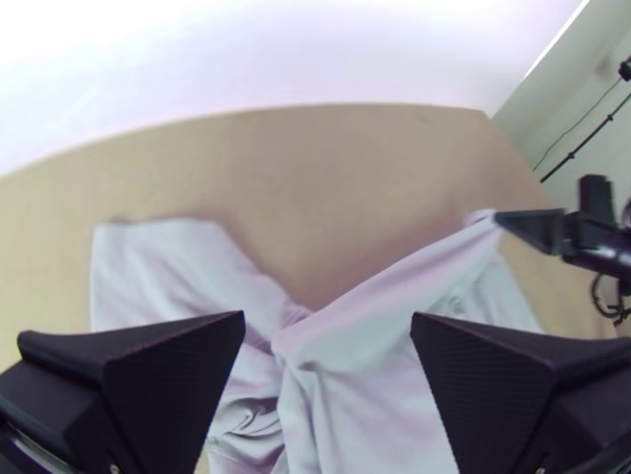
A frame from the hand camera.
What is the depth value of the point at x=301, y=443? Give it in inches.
The depth is 7.4 inches.
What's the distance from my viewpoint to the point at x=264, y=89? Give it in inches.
I'd say 14.1 inches.
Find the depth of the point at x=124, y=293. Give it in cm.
20.3 centimetres from the camera.
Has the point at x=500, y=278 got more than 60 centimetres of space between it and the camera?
no
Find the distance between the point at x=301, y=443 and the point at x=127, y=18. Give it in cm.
Just about 39.5 centimetres.
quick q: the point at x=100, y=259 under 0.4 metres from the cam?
yes
